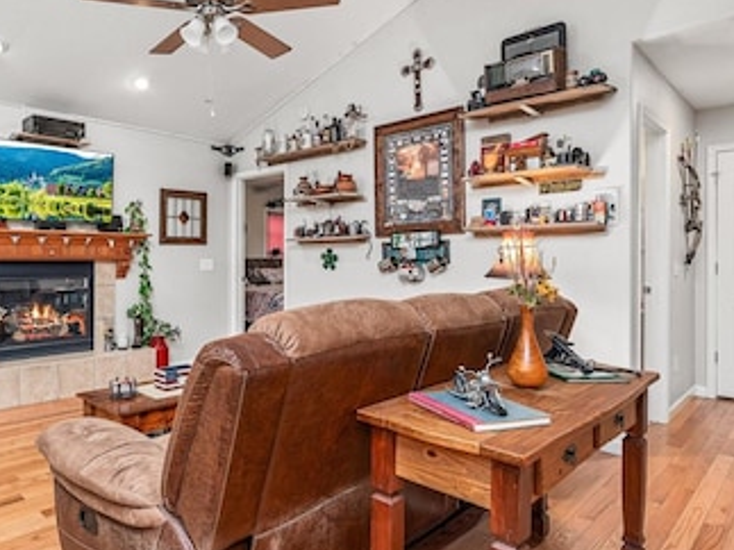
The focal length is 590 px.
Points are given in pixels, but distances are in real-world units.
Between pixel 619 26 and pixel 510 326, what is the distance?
241 cm

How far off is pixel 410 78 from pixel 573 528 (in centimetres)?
338

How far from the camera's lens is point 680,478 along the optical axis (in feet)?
11.3

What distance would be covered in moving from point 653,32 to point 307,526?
3.46 meters

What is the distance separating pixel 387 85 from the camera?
4934 mm

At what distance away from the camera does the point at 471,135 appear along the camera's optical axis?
4472 millimetres

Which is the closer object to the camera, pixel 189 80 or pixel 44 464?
pixel 44 464

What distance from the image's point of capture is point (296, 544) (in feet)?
5.70

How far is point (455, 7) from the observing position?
450cm

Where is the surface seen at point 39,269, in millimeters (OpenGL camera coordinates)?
(-2871, 48, -4739)

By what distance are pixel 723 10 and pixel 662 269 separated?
1.69 m

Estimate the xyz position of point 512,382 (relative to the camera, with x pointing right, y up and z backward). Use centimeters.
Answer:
(47, -36, -214)

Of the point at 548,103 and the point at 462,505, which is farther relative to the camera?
the point at 548,103

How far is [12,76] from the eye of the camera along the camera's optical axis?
412 cm

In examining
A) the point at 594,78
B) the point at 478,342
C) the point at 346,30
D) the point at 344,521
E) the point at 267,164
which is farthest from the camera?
the point at 267,164

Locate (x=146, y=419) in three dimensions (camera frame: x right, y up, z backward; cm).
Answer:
(-120, -77, -304)

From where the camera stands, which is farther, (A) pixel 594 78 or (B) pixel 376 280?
(B) pixel 376 280

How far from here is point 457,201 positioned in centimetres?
456

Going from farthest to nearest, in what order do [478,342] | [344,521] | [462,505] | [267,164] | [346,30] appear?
[267,164], [346,30], [462,505], [478,342], [344,521]

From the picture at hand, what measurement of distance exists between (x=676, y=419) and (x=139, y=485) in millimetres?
4078

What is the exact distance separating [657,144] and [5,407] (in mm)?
5217

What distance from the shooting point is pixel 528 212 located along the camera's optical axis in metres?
4.22

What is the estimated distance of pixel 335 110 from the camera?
208 inches
